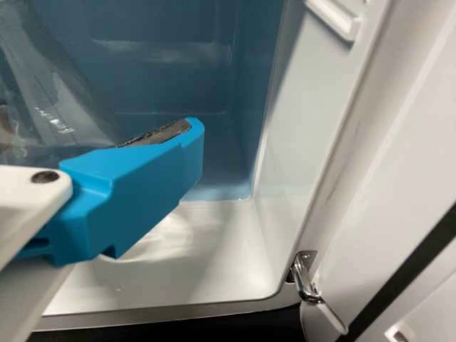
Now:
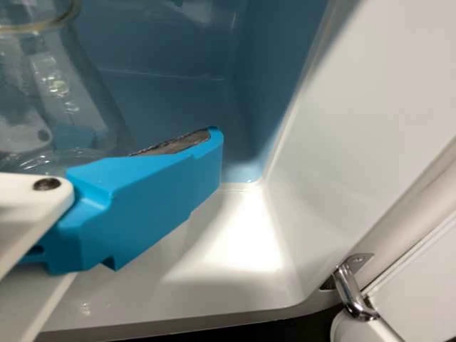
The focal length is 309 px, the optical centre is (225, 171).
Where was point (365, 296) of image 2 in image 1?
[313, 284]
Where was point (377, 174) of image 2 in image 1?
[300, 186]
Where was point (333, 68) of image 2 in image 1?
[279, 108]
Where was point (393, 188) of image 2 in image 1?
[306, 196]
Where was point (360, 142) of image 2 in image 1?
[293, 164]
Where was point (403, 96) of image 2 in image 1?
[307, 131]
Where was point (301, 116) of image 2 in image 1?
[268, 144]
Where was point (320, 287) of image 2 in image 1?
[286, 279]
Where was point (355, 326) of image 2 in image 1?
[312, 311]
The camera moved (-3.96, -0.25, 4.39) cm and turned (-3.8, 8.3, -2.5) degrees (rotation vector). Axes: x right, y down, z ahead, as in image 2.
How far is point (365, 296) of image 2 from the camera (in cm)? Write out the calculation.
Match in image 1: (313, 284)
Lens distortion: small
With the camera's turn undone = (313, 284) rotated by (3.8, -8.3, 2.5) degrees = (261, 261)
Shift in x = 261 - 365 = -104 px
Pixels from centre = 261 - 225 = 36 px
Depth = (focal length × move right - pixels from centre × move ahead) / shift = (309 × (-3.96) - 36 × 4.39) / (-104) = (-1223.64 - 158.04) / (-104) = -1381.68 / (-104) = 13.3 cm
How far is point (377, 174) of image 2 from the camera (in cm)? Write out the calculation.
Match in image 1: (300, 186)
Lens distortion: small
With the camera's turn undone = (300, 186) rotated by (3.8, -8.3, 2.5) degrees = (254, 168)
Shift in x = 254 - 377 = -123 px
Pixels from centre = 254 - 225 = 29 px
Depth = (focal length × move right - pixels from centre × move ahead) / shift = (309 × (-3.96) - 29 × 4.39) / (-123) = (-1223.64 - 127.31) / (-123) = -1350.95 / (-123) = 11.0 cm
